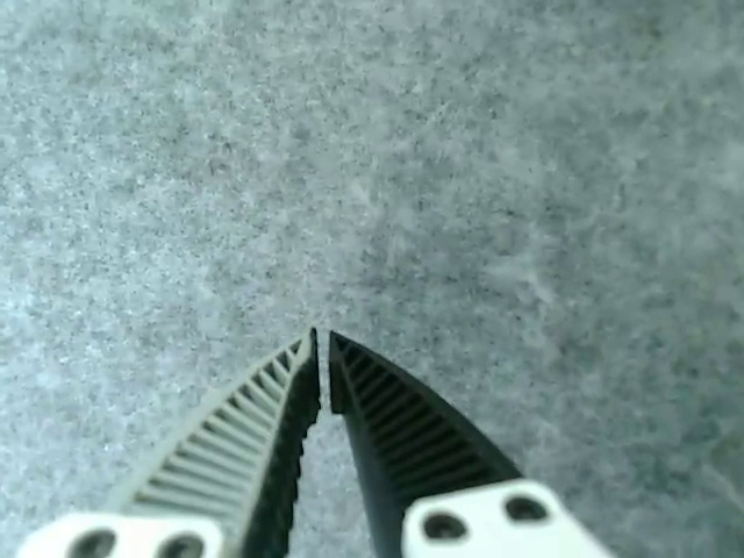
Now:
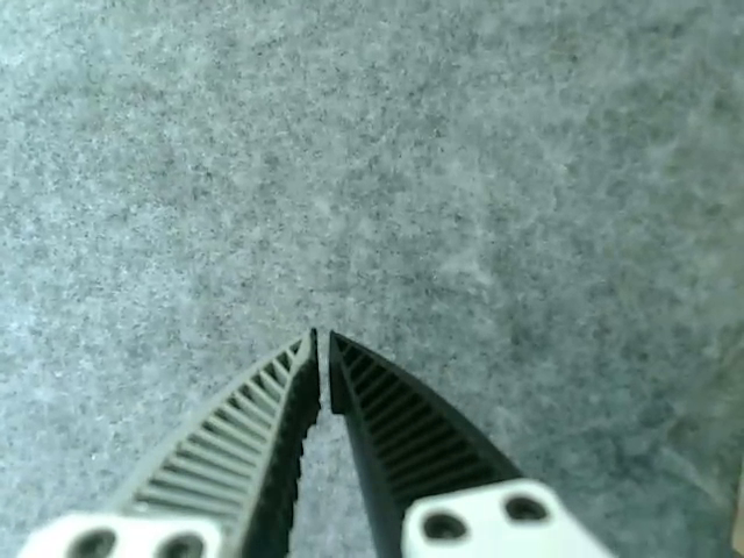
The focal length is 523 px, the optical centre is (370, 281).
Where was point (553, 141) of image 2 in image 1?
[623, 131]
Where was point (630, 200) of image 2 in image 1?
[701, 204]
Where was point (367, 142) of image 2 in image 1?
[413, 119]
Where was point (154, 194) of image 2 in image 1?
[164, 165]
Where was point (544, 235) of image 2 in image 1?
[603, 237]
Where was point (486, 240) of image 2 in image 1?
[539, 239]
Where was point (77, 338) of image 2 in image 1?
[82, 323]
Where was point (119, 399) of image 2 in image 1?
[132, 389]
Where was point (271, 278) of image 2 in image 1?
[299, 268]
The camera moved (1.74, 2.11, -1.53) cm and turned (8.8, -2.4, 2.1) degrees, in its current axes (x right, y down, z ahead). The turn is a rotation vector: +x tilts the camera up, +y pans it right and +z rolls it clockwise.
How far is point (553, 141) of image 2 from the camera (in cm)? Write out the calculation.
In image 1: (623, 131)
Lens distortion: small
Corrected for the turn = (623, 131) rotated by (-8.8, 2.4, -2.1) degrees = (638, 203)
Shift in x = 638 − 553 = 85 px
Pixels from centre = 638 − 370 = 268 px
Depth = (focal length × move right − pixels from centre × move ahead) ÷ shift = (523 × 1.74 − 268 × (-1.53)) ÷ 85 = (910.02 − (-410.04)) ÷ 85 = 1320.06 ÷ 85 = 15.5 cm
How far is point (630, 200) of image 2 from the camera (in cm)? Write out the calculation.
In image 1: (701, 204)
Lens distortion: small
Corrected for the turn = (701, 204) rotated by (-8.8, 2.4, -2.1) degrees = (726, 271)
Shift in x = 726 − 630 = 96 px
Pixels from centre = 726 − 370 = 356 px
Depth = (focal length × move right − pixels from centre × move ahead) ÷ shift = (523 × 1.74 − 356 × (-1.53)) ÷ 96 = (910.02 − (-544.68)) ÷ 96 = 1454.7 ÷ 96 = 15.2 cm
